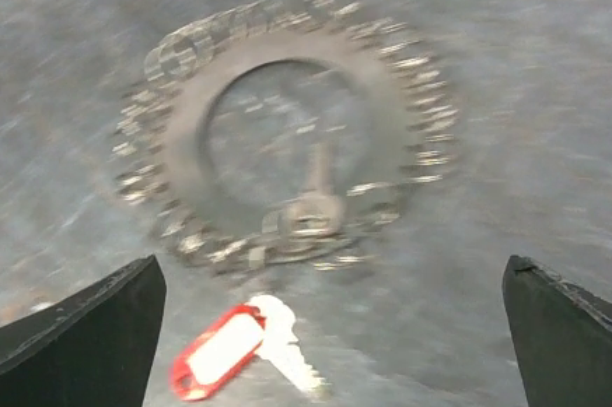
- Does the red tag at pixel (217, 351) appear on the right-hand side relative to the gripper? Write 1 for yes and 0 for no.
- 0
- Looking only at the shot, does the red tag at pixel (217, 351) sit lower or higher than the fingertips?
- lower
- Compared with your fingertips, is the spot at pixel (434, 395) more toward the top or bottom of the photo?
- bottom
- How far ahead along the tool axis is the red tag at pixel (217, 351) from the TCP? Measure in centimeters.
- 3.2 centimetres
